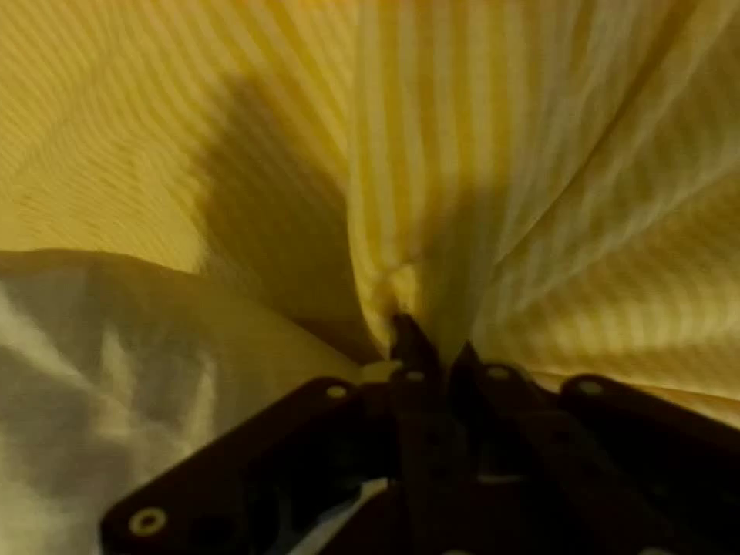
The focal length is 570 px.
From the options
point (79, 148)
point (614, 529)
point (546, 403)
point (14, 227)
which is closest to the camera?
point (614, 529)

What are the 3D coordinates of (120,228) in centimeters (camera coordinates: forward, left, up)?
(26.5, 12.1, 2.4)

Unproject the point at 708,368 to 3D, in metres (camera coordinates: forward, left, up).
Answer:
(0.164, -0.092, -0.025)

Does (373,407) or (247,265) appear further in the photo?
(247,265)

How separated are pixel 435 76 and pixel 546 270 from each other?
0.061 m

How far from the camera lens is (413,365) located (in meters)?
0.134

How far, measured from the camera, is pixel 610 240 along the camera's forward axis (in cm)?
14.8

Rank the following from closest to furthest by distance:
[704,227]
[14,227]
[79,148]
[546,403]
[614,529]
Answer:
[614,529] < [546,403] < [704,227] < [79,148] < [14,227]

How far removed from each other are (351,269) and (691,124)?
0.365 ft

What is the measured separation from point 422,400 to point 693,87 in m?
0.085

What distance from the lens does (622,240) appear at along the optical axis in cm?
14.8

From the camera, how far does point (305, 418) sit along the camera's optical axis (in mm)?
109

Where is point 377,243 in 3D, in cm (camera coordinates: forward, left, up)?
(16.2, -0.2, 1.0)

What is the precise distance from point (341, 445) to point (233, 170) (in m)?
0.118

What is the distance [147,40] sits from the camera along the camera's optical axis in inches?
7.04

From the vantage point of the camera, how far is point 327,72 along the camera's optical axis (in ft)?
0.512

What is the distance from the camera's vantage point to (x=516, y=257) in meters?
0.158

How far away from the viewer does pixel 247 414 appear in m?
0.148

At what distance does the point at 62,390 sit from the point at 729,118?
162 millimetres

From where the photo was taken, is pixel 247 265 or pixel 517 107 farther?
pixel 247 265

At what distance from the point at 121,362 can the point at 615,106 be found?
0.432ft

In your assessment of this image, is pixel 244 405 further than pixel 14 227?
No

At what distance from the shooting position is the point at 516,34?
124 mm
